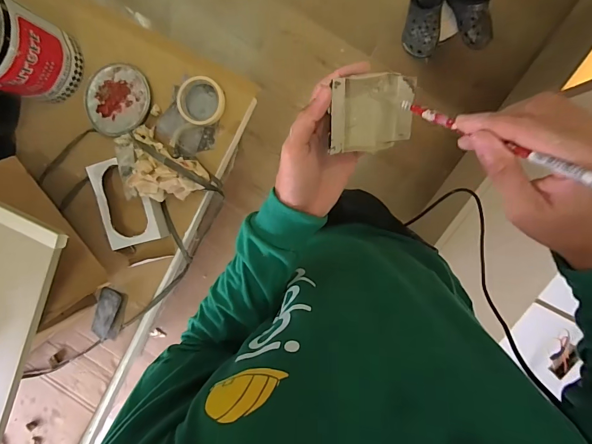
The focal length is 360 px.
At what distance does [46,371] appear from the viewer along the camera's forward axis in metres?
0.79

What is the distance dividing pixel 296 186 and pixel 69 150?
663 millimetres

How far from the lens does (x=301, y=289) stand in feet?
1.32

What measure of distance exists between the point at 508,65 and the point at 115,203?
1.36 meters

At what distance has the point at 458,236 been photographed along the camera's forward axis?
3.268 ft

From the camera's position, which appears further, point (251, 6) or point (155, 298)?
point (251, 6)

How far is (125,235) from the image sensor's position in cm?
73.9

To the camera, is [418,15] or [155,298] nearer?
[155,298]

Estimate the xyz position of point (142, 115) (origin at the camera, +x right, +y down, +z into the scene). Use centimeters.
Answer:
(-32.4, -22.3, 71.6)

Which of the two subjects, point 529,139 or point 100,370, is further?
point 100,370

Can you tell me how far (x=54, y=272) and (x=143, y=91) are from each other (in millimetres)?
408

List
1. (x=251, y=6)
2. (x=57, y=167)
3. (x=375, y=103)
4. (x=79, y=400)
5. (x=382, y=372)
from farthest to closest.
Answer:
(x=251, y=6) > (x=79, y=400) > (x=57, y=167) > (x=375, y=103) > (x=382, y=372)

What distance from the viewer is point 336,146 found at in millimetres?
350

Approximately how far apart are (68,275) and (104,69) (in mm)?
435

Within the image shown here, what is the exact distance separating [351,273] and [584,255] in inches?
8.56

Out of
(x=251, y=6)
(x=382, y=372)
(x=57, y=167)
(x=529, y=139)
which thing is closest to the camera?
(x=529, y=139)

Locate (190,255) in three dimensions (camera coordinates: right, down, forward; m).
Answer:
(-0.238, 0.075, 0.775)

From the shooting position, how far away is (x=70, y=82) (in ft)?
2.35

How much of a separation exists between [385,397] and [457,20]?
50.65 inches

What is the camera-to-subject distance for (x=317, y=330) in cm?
32.6

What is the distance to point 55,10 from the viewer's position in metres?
0.69

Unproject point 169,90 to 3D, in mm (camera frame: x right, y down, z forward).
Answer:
(-270, -279, 730)

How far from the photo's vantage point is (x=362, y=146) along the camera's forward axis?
1.291 feet
